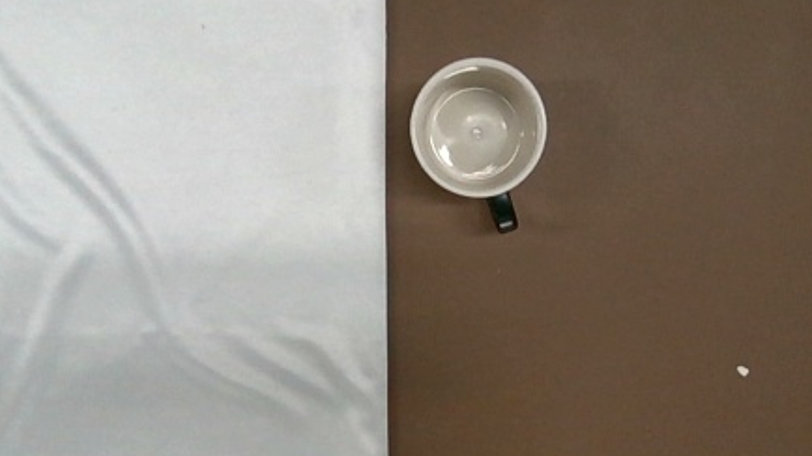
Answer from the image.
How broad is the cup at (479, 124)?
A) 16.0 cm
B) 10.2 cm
B

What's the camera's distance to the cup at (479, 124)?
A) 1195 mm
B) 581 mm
B

